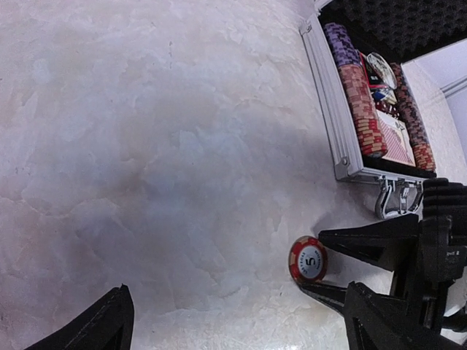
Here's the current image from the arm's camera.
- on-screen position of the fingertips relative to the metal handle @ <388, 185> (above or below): below
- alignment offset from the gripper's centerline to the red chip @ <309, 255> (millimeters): right by 57, then down by 52
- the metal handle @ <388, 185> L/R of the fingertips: right
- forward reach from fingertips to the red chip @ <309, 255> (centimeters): 7.9
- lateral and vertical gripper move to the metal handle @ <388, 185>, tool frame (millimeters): right by 156, then down by 23
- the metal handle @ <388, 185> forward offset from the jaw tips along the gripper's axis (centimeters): 13.8
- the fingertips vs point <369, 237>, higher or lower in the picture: lower
